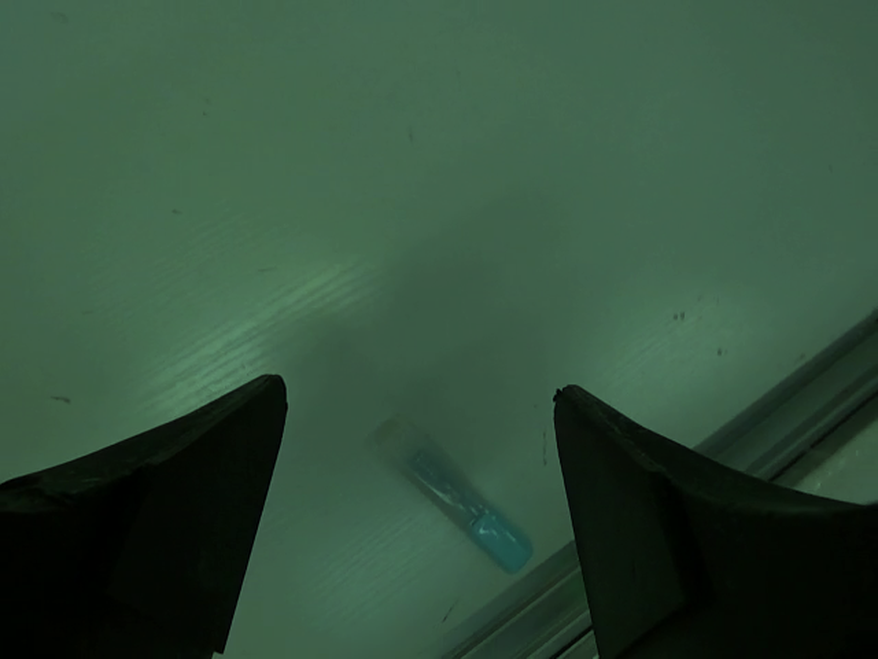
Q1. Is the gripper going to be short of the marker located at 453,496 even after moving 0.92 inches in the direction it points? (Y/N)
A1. Y

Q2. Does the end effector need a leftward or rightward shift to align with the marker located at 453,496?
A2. The marker located at 453,496 is positioned to the gripper's right.

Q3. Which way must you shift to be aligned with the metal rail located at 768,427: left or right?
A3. The lateral correction needed for the metal rail located at 768,427 is to the right.

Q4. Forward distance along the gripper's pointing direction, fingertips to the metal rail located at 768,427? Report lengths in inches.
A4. To be level with the metal rail located at 768,427, the gripper must still advance 4.3 inches.

